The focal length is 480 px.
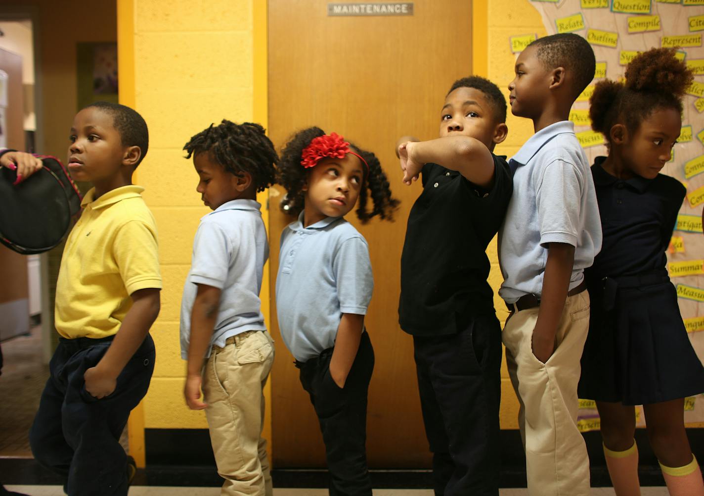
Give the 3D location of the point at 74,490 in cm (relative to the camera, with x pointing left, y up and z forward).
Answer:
(74, -65, 127)

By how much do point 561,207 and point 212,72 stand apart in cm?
155

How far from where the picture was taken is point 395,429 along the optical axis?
2.07 metres

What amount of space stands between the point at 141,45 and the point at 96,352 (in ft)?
4.49

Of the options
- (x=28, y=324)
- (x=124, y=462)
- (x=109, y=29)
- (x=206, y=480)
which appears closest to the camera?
(x=124, y=462)

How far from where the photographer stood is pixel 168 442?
2.05 meters

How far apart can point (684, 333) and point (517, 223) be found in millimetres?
643

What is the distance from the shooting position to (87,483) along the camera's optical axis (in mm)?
1274

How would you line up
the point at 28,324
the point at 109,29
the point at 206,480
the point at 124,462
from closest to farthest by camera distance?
the point at 124,462 → the point at 206,480 → the point at 109,29 → the point at 28,324

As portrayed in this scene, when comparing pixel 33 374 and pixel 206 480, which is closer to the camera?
pixel 206 480

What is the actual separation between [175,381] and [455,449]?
4.26 ft

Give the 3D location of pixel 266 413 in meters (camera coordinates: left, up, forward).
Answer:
(0.37, -0.71, 2.06)

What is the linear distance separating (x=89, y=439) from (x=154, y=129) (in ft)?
4.18

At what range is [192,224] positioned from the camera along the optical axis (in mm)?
2055

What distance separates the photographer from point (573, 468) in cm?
119

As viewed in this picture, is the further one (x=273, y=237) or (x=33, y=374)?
(x=33, y=374)

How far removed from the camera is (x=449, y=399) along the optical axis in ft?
4.19

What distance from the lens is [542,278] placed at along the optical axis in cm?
121

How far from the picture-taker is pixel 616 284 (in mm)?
1372

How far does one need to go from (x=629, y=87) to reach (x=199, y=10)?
1.68 m

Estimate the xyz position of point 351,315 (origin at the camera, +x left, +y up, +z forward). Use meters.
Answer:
(0.00, -0.19, 1.34)

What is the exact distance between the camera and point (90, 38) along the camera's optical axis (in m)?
3.15

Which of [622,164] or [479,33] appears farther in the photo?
[479,33]
